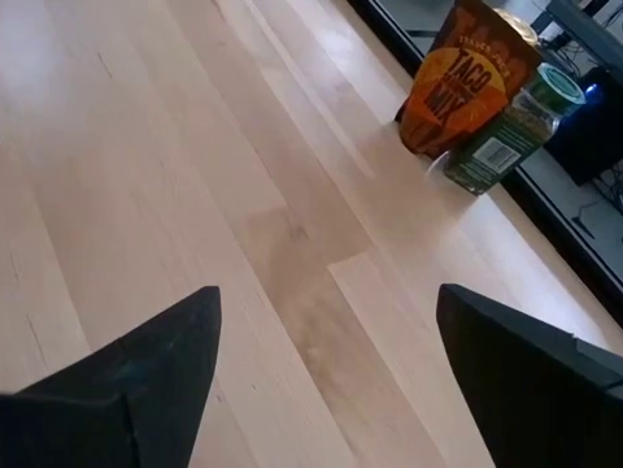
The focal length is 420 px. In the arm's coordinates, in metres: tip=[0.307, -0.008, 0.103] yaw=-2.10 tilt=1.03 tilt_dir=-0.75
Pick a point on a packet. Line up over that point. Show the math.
Packet: pixel (482, 60)
Where the gripper would land: (228, 410)
Gap right in the image ~ 0.154 m
Gap up in the image ~ 0.244 m
Image right, in the arm's axes = (cos(yaw), sin(yaw)) = (cos(-2.10), sin(-2.10)) = (-0.505, -0.863)
Image up, in the arm's axes = (-sin(yaw), cos(yaw)) = (0.863, -0.505)
Move = gap right * image right + gap up * image up = 0.154 * (-0.505, -0.863) + 0.244 * (0.863, -0.505) = (0.133, -0.256) m
New position = tip + move = (0.307, -0.008) + (0.133, -0.256) = (0.440, -0.264) m
Distance to move = sqrt(0.133**2 + (-0.256)**2) = 0.288 m
Lined up to begin with (within 0.02 m)? 0.288 >= 0.02, so no
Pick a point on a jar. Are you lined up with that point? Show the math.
Jar: pixel (519, 130)
Where the gripper would land: (228, 410)
Gap right in the image ~ 0.197 m
Gap up in the image ~ 0.207 m
Image right, in the arm's axes = (cos(yaw), sin(yaw)) = (cos(-2.10), sin(-2.10)) = (-0.505, -0.863)
Image up, in the arm's axes = (-sin(yaw), cos(yaw)) = (0.863, -0.505)
Move = gap right * image right + gap up * image up = 0.197 * (-0.505, -0.863) + 0.207 * (0.863, -0.505) = (0.079, -0.275) m
New position = tip + move = (0.307, -0.008) + (0.079, -0.275) = (0.386, -0.283) m
Distance to move = sqrt(0.079**2 + (-0.275)**2) = 0.286 m
Lined up (within 0.02 m)? 0.286 >= 0.02, so no
